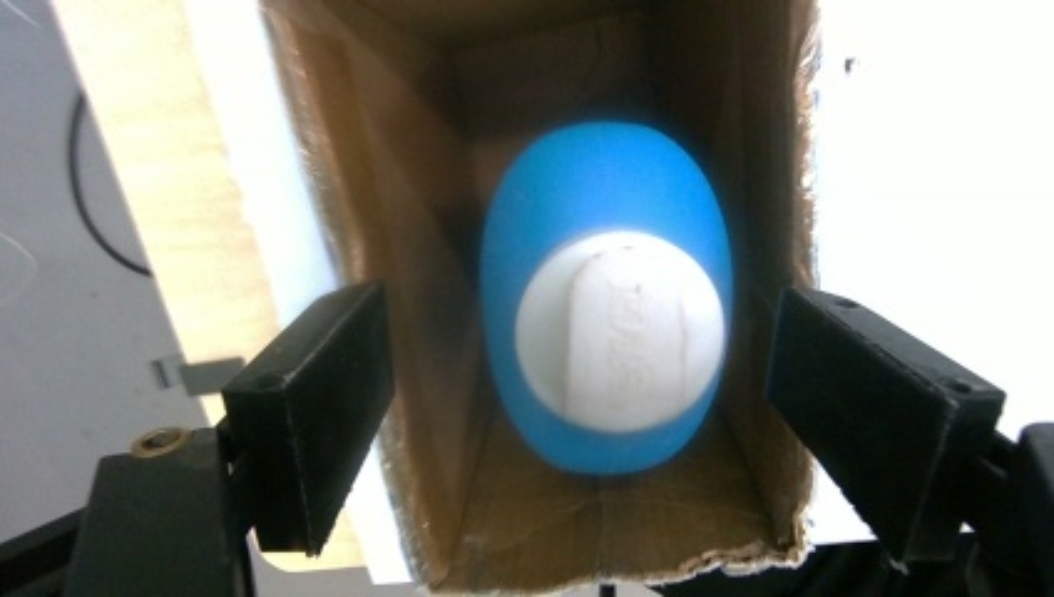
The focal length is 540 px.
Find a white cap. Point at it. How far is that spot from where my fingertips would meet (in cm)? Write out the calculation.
Where the fingertips would meet: pixel (573, 334), depth: about 11.4 cm
White cap: pixel (620, 317), depth: about 6.6 cm
Forward = object depth - fingertip depth = 6.6 - 11.4 = -4.8 cm
Right of the fingertips: about 0.2 cm
Down from the fingertips: about -0.5 cm
Straight-line distance = sqrt(forward^2 + right^2 + down^2) = sqrt((-4.8)^2 + 0.2^2 + (-0.5)^2) = 4.8 cm
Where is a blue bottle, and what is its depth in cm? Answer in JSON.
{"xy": [605, 267], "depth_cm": 6.5}
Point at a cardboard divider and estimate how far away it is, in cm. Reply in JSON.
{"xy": [428, 83], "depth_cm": 19.7}
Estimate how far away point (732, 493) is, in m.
0.14
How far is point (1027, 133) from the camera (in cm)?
24.3
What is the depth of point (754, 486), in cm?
14.3
